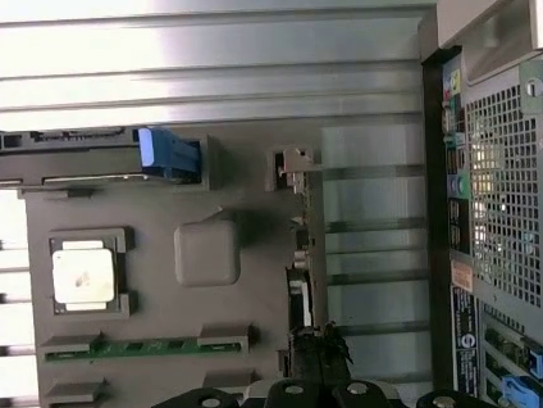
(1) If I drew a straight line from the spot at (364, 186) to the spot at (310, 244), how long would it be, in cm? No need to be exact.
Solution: 10 centimeters
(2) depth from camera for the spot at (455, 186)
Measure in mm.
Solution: 345 millimeters
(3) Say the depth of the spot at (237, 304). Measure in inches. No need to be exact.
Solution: 15 inches
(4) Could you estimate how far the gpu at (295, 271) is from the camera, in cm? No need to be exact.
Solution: 31 centimeters
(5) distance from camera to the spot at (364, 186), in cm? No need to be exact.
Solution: 38 centimeters
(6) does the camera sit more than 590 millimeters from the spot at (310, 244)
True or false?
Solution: false
